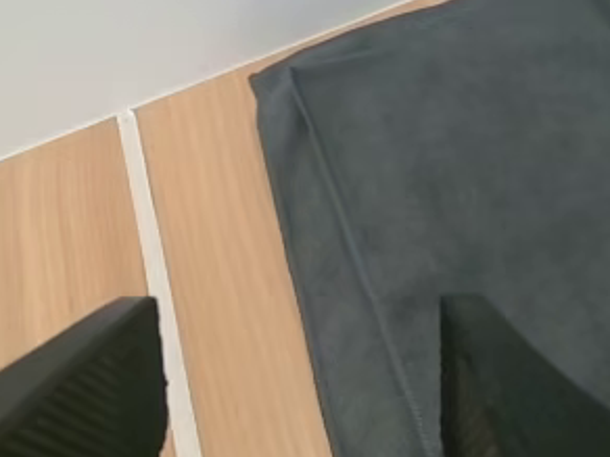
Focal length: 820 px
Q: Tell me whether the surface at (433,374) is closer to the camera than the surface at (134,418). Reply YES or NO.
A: NO
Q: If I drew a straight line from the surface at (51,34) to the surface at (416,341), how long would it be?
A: Around 9.9 in.
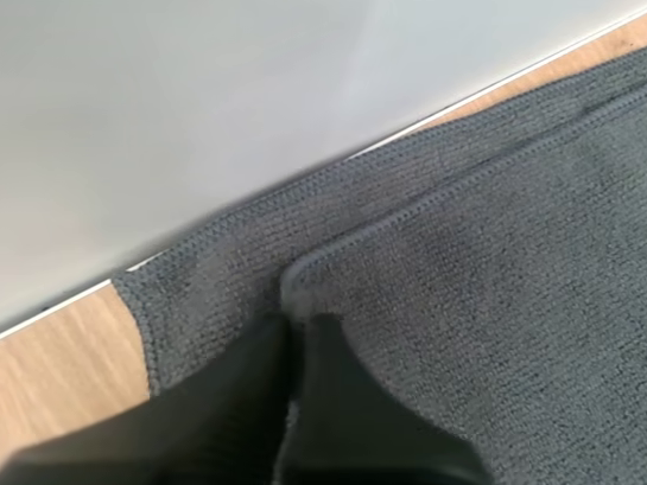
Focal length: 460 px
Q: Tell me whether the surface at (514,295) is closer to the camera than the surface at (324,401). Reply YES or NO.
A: NO
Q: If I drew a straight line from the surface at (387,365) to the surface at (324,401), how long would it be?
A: Around 2.6 in.
